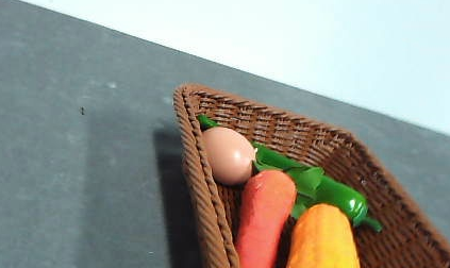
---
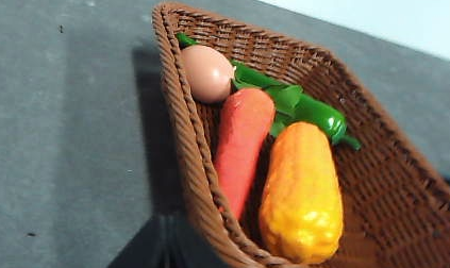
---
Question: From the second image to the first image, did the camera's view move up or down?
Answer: up

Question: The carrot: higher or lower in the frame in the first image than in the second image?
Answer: lower

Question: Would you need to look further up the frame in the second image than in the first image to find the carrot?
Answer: yes

